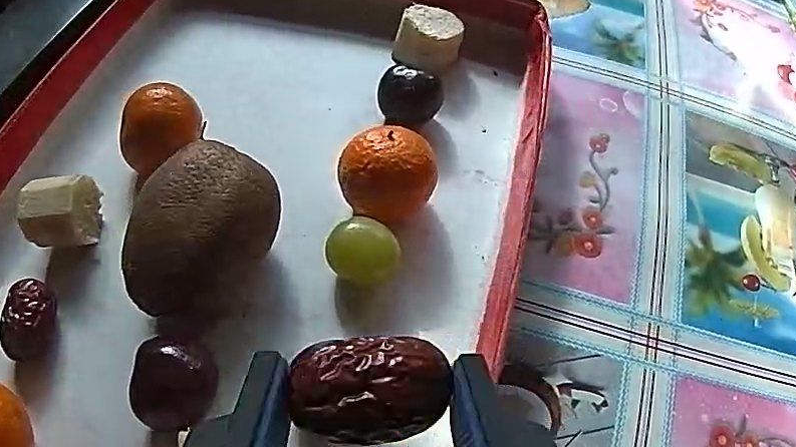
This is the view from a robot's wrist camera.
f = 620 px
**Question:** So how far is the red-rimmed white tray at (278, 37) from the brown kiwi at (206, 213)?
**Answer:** 139 millimeters

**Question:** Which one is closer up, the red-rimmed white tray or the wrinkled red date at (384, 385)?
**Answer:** The wrinkled red date

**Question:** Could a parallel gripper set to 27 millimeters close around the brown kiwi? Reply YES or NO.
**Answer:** NO

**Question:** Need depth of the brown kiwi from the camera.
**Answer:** 183 millimeters

